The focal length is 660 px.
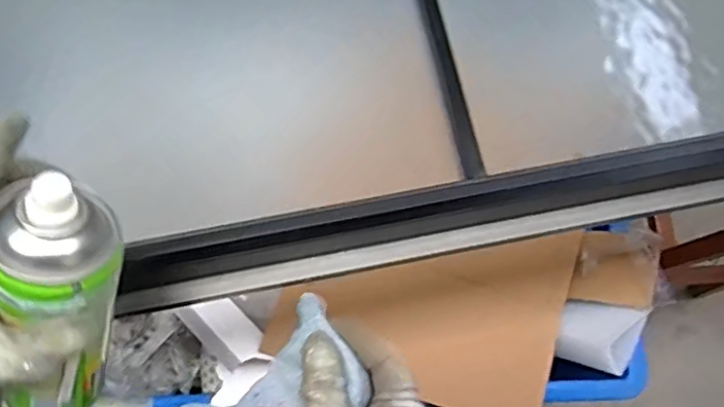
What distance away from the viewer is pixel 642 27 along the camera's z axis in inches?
23.68

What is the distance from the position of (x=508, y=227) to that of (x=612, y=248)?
39.1cm

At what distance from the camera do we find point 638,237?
0.872 meters

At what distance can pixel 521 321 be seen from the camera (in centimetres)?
82.2

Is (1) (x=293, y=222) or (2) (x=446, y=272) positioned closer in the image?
(1) (x=293, y=222)

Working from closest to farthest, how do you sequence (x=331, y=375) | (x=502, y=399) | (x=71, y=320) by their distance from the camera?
(x=71, y=320) → (x=331, y=375) → (x=502, y=399)

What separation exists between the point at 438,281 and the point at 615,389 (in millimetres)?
263

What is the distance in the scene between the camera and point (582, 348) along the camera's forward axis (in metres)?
0.819

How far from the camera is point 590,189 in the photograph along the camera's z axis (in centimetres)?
54.4

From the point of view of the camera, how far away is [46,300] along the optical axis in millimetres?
290

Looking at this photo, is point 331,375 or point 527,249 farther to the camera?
point 527,249

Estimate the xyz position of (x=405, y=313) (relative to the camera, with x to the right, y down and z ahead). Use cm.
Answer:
(5.2, 13.6, 79.8)

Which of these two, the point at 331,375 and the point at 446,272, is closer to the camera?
the point at 331,375

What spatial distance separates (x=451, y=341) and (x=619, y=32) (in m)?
0.393

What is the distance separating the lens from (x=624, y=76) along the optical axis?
576 mm

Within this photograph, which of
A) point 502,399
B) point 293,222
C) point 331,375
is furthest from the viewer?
point 502,399

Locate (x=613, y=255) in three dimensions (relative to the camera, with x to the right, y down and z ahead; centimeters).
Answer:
(31.9, 6.9, 86.8)

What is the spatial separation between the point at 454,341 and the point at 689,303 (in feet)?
2.913

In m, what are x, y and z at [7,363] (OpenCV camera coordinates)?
(-0.165, 0.074, 0.288)

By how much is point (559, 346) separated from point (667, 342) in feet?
2.457

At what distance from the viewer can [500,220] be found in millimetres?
538

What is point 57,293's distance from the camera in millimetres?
290

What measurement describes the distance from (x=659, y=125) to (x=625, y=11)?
0.371 feet
